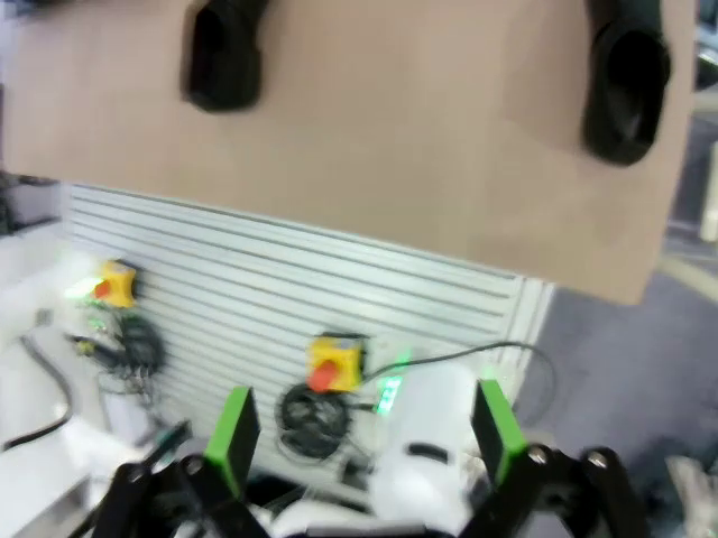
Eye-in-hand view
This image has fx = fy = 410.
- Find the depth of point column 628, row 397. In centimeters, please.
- approx. 129.9 cm
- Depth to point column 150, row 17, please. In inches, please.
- approx. 17.5 in
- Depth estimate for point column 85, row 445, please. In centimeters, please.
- approx. 88.6 cm
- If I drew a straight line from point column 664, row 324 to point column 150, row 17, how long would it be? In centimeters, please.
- approx. 167.3 cm
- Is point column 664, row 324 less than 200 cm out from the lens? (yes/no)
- yes
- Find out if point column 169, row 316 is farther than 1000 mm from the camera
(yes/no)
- no
